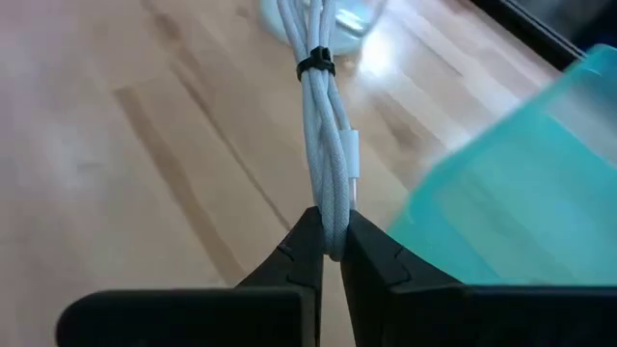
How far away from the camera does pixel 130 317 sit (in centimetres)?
3.6

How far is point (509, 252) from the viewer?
0.21m

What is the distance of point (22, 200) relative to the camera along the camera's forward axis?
6.46 inches

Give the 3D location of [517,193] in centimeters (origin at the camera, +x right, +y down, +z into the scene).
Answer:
(16.2, 1.6, 23.9)

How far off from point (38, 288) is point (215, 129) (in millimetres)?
125

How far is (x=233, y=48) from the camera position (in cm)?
25.5

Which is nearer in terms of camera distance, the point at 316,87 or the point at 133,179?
the point at 316,87

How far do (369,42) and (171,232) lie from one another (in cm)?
24.1

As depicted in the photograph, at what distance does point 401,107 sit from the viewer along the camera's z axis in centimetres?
26.1

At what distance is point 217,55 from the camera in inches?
9.74

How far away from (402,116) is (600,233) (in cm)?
17.2

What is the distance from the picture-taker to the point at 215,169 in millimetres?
197

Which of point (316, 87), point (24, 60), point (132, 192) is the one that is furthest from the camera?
point (24, 60)

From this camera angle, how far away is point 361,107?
251mm

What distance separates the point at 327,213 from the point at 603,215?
0.901ft

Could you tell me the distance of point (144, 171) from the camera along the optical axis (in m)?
0.19

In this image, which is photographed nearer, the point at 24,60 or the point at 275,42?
the point at 24,60

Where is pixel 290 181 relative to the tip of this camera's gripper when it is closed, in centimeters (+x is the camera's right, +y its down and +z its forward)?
(-2.0, -1.3, 9.5)

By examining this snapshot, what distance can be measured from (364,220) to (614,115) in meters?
0.38

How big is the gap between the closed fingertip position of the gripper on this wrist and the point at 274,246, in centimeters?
8.0

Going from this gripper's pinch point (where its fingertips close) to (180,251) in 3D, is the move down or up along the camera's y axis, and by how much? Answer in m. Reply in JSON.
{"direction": "down", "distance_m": 0.023}

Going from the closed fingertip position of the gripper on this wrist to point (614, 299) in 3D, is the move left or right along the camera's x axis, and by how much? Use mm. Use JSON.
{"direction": "right", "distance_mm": 25}

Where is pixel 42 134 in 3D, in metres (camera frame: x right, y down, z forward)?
(-0.157, -0.023, 0.185)

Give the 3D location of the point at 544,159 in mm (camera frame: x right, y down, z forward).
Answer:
(203, -11, 265)

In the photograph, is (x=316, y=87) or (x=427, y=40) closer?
(x=316, y=87)

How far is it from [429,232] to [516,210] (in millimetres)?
79

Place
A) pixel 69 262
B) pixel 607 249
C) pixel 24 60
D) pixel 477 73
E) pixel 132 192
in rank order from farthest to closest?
pixel 477 73, pixel 607 249, pixel 24 60, pixel 132 192, pixel 69 262
